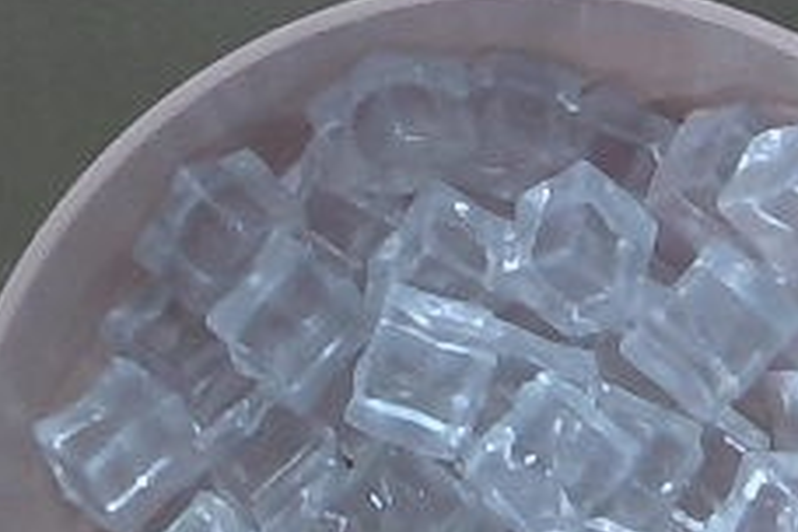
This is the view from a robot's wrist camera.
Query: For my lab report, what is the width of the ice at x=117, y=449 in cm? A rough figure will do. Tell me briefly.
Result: The ice at x=117, y=449 measures 3 cm across.
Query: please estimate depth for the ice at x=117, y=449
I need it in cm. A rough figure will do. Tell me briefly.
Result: The distance from the camera to the ice at x=117, y=449 is 30 cm.
